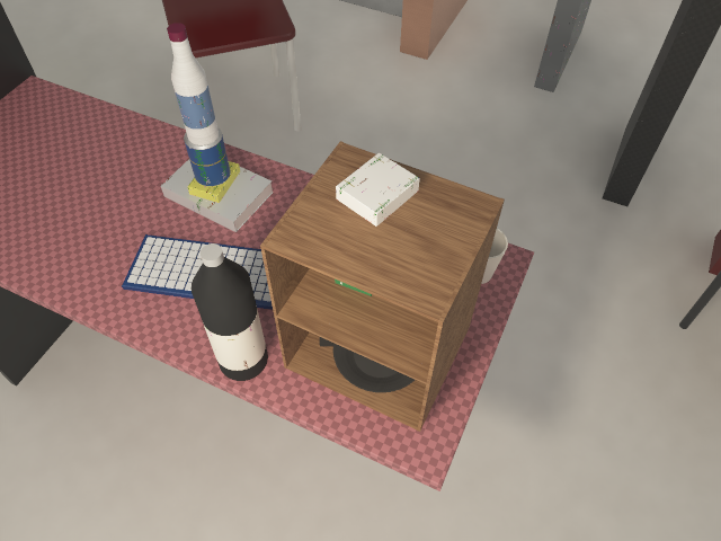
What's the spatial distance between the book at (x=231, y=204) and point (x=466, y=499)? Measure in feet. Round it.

3

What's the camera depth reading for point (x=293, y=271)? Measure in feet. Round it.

3

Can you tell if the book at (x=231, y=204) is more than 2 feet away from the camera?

Yes

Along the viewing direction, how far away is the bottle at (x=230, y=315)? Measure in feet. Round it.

3

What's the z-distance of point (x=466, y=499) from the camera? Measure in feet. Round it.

6

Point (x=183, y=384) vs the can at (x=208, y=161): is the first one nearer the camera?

No

